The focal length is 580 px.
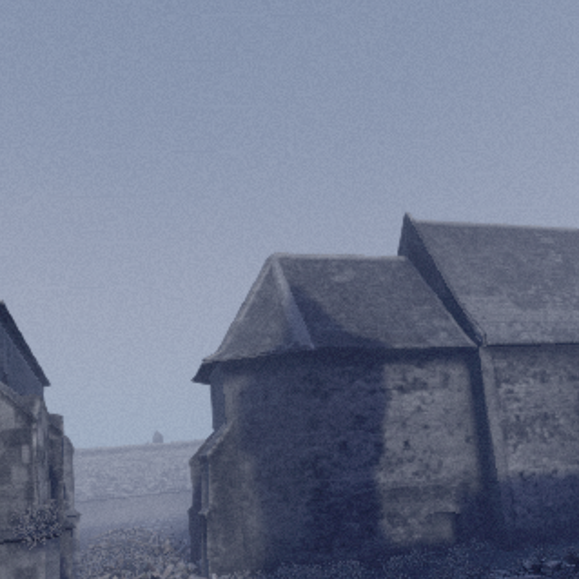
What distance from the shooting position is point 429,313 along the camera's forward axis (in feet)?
70.7

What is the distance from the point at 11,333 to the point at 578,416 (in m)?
18.7

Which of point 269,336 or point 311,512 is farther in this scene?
point 269,336

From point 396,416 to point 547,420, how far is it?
18.3 feet

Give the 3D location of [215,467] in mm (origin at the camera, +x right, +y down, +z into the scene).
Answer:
(-2433, 5908, 18414)

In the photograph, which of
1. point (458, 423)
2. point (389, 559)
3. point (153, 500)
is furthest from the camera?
point (153, 500)

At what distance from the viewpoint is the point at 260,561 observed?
17.6 m

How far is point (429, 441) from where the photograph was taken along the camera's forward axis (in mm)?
19032

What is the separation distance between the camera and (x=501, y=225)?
88.0ft

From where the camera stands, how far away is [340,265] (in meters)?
23.6

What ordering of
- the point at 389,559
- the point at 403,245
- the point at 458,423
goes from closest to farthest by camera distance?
the point at 389,559 < the point at 458,423 < the point at 403,245

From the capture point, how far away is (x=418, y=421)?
19137 mm

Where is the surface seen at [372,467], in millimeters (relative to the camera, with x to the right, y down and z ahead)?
(2735, 5835, 18142)

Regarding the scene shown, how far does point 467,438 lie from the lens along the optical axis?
19.6 metres

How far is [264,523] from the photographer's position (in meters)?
17.9

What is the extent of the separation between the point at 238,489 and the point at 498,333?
1055 cm

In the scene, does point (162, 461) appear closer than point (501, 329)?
No

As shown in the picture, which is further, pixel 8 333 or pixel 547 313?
pixel 547 313

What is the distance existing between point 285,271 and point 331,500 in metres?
8.95

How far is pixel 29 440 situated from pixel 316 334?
9.55 meters

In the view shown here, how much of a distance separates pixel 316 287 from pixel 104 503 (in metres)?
51.0

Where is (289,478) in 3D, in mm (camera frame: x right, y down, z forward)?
(17, 6141, 17979)

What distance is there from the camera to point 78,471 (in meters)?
65.2
